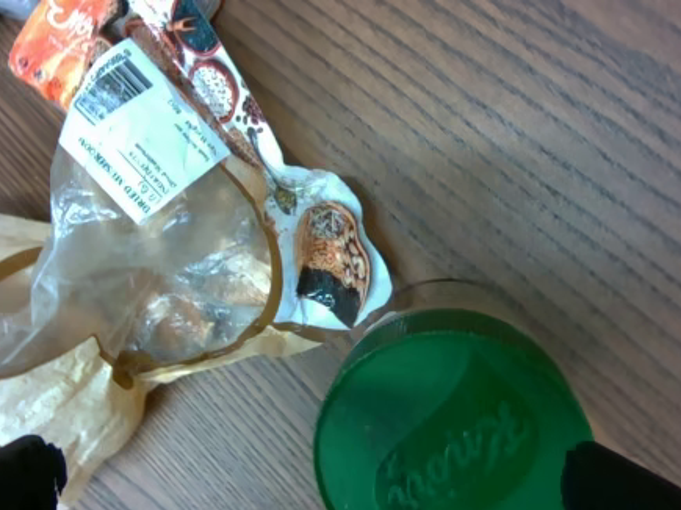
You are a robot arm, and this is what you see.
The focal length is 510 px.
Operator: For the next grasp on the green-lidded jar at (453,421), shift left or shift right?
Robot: right
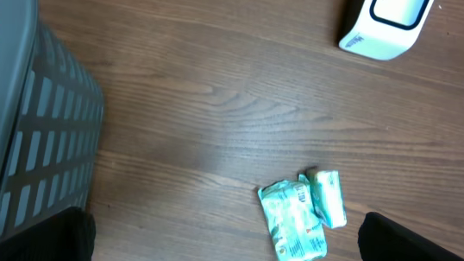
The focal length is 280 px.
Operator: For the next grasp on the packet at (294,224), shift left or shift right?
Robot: right
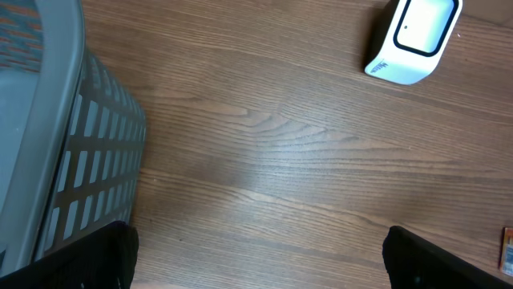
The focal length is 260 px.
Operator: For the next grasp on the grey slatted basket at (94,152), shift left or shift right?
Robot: left
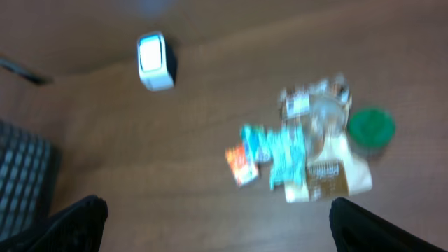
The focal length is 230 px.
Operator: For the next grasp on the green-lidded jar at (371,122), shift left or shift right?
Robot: right
